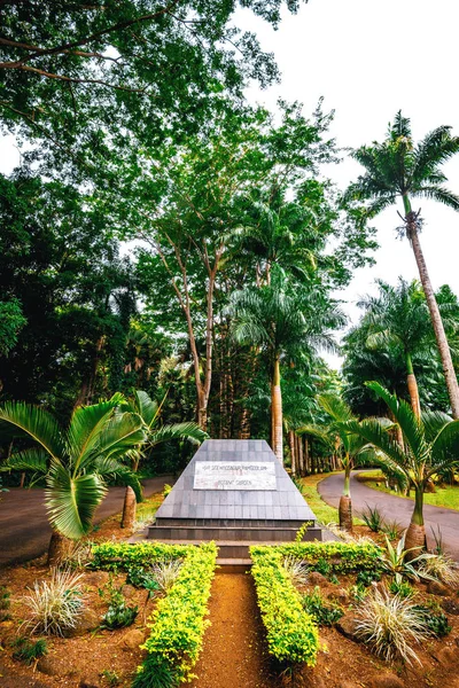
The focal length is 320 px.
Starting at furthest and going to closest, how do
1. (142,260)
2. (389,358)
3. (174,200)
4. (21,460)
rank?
(389,358) > (142,260) > (174,200) > (21,460)

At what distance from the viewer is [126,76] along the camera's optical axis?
7730 millimetres

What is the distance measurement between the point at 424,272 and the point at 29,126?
1332cm

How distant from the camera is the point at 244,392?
54.5 ft

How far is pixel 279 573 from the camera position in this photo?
14.8ft

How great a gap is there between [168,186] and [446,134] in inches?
416

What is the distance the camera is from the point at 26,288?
15875mm

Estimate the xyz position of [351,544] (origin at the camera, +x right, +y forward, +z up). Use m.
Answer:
(2.12, 5.63, -3.48)

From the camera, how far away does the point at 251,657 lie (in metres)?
3.50

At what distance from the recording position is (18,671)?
311 centimetres

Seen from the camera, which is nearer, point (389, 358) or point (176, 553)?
point (176, 553)

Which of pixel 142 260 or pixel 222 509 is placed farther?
pixel 142 260

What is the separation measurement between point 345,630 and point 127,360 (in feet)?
66.3

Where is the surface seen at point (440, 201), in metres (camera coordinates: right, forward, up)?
(8.01, 12.33, 5.44)

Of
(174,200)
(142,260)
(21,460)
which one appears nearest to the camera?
(21,460)

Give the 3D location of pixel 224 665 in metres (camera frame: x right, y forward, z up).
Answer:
(-0.05, 3.39, -3.37)

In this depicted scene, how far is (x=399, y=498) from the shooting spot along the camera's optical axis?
42.6 ft

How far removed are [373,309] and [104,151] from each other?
13619mm

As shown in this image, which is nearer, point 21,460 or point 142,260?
point 21,460

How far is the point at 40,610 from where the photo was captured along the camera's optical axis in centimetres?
371

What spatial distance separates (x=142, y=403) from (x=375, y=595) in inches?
236

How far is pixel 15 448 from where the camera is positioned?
779 inches

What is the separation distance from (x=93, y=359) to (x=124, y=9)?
50.7 feet
